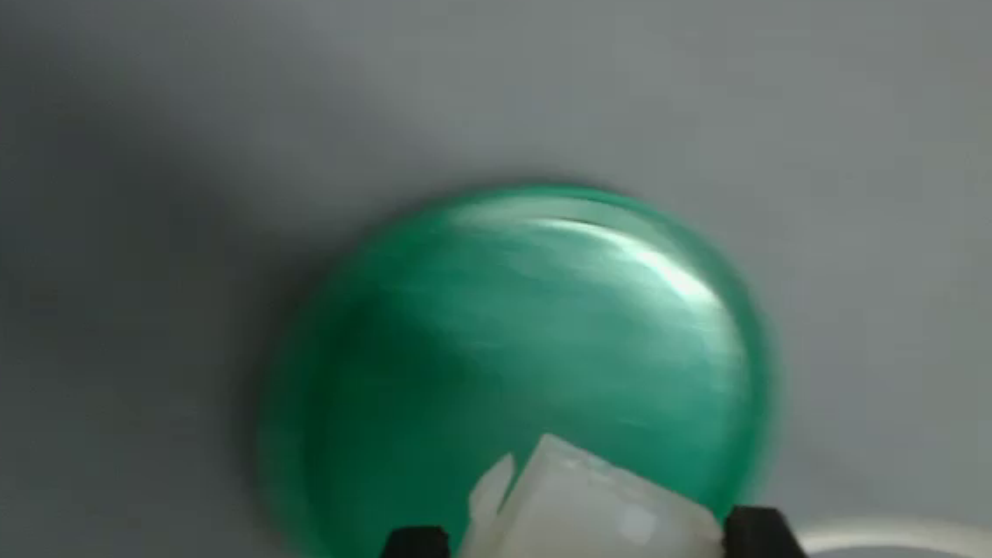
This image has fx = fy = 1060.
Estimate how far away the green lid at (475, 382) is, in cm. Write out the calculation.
True size ≈ 9.2 cm
Edge pixels: (260, 429), (760, 320)
Apparent size = √((760 − 260)² + (429 − 320)²) = 512 px
Depth = focal length × true size / apparent size = 1060 × 9.2 / 512 = 19.0 cm
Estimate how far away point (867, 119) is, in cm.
18.8
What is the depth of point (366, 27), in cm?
17.0
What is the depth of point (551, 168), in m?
0.182
